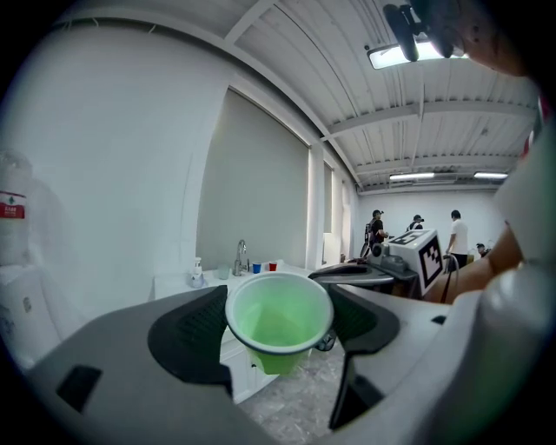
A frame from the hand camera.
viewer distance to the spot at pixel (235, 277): 81 centimeters
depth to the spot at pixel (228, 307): 7 centimeters
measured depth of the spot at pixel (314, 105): 150 centimeters
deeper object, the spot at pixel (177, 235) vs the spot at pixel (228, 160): the spot at pixel (228, 160)
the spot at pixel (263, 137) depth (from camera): 133 centimeters
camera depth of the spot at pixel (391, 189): 341 centimeters
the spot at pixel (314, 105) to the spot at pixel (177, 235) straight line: 225 centimeters
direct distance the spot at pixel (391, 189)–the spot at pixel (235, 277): 494 centimeters
